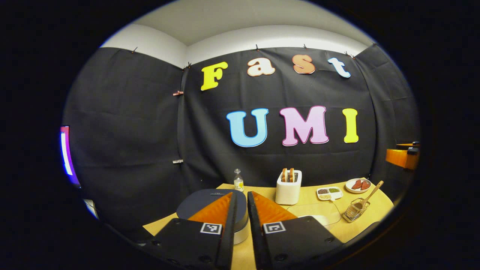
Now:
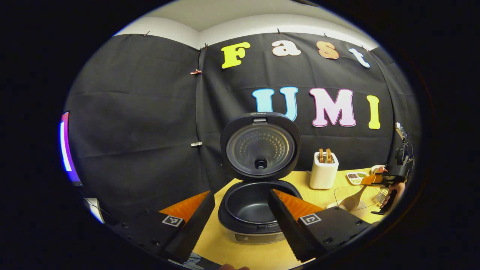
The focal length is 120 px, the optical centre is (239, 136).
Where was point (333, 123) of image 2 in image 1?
[304, 141]
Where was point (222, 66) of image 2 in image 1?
[201, 88]
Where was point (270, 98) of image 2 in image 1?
[242, 121]
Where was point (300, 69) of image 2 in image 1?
[273, 89]
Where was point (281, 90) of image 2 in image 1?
[252, 112]
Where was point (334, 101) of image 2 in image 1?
[305, 120]
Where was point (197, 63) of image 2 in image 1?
[179, 83]
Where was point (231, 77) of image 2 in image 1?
[208, 99]
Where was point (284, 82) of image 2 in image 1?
[256, 103]
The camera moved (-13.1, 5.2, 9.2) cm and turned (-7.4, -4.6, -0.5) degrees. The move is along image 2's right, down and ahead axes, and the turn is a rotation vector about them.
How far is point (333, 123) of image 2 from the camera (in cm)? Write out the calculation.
In image 1: (304, 141)
Lens distortion: too large to triangulate
Depth ≈ 65.7 cm
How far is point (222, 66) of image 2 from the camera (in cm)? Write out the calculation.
In image 1: (201, 88)
Lens distortion: too large to triangulate
Depth ≈ 93.1 cm
